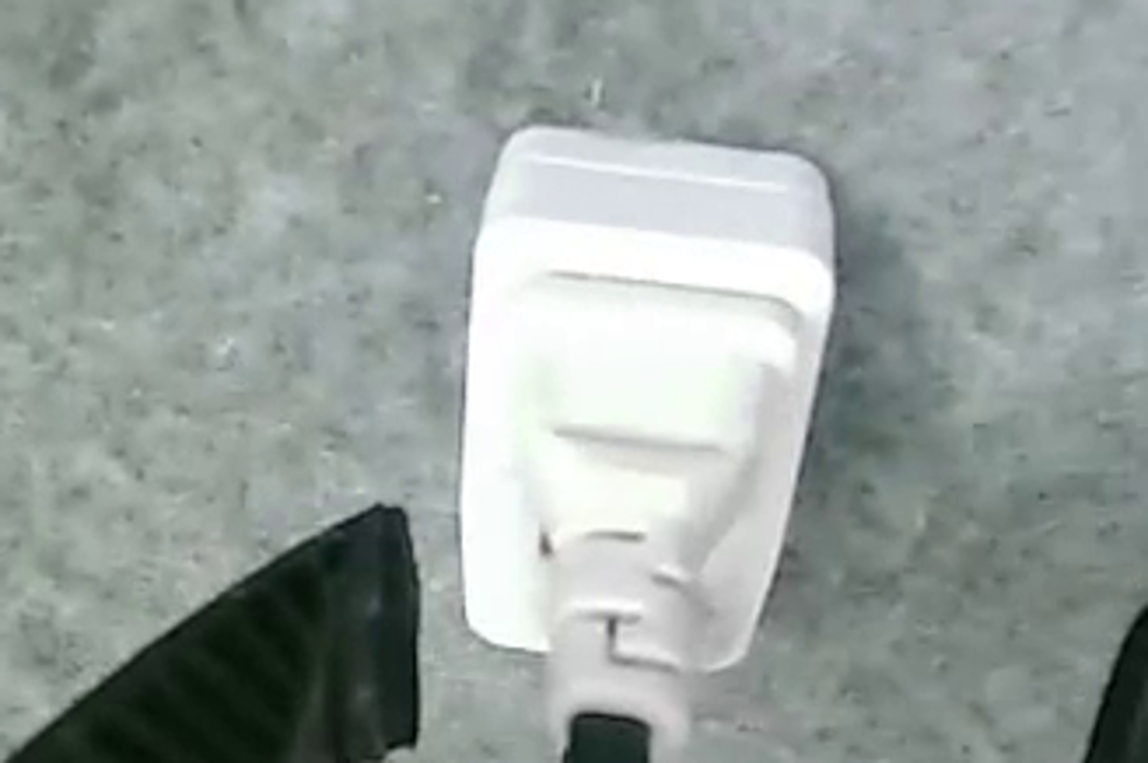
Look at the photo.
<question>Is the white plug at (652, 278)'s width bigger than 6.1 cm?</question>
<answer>Nope</answer>
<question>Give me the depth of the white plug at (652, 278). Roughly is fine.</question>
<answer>Approximately 13 cm</answer>
